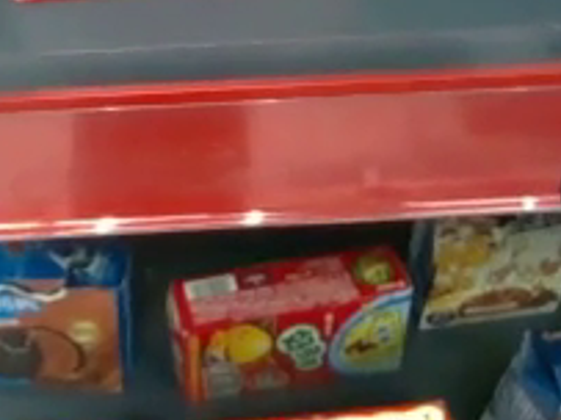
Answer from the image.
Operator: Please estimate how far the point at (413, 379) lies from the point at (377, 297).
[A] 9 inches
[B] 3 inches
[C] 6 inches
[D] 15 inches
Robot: [B] 3 inches
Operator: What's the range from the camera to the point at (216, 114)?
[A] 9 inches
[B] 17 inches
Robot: [A] 9 inches
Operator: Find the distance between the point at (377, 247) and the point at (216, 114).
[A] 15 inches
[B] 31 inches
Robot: [A] 15 inches
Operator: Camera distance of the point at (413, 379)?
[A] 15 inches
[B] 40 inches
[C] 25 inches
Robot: [C] 25 inches
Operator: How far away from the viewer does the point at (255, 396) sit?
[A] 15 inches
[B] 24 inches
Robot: [B] 24 inches
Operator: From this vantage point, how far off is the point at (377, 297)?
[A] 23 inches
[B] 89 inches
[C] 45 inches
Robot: [A] 23 inches
